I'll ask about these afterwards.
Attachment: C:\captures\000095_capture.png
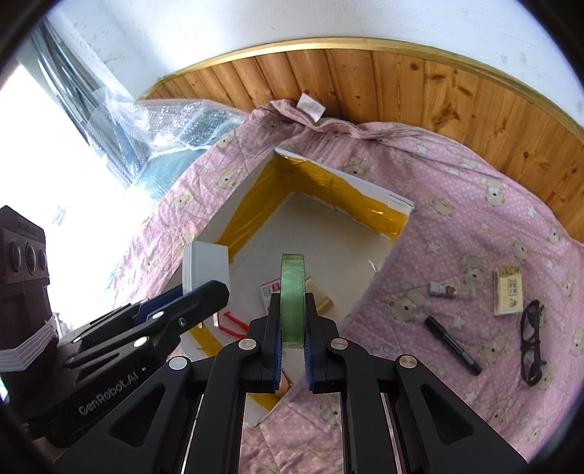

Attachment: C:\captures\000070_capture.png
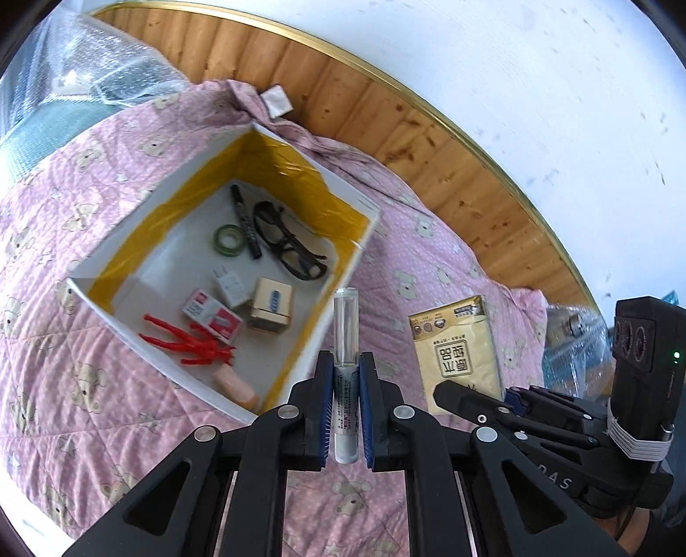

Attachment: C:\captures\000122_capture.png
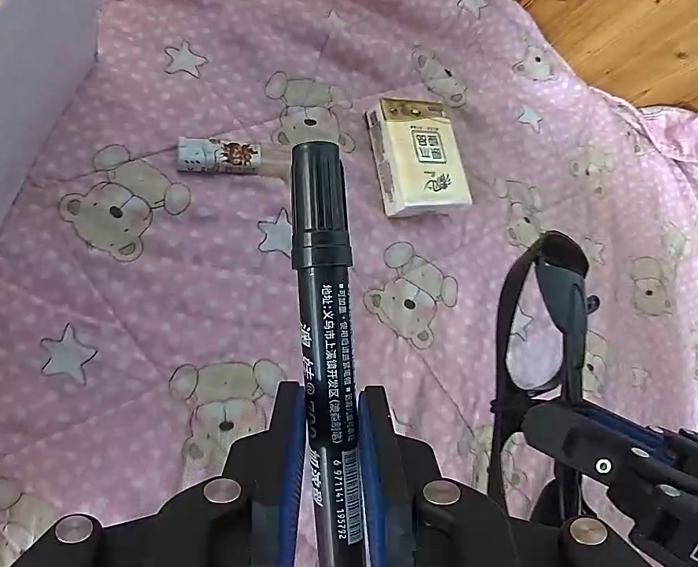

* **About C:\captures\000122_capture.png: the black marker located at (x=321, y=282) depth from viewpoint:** 12.3 centimetres
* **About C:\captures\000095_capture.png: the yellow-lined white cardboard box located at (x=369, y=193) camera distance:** 27.1 centimetres
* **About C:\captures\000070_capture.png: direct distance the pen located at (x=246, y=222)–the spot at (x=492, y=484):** 39.7 centimetres
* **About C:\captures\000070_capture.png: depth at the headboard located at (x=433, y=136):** 45.5 centimetres
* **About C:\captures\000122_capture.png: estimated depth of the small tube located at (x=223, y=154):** 25.4 centimetres
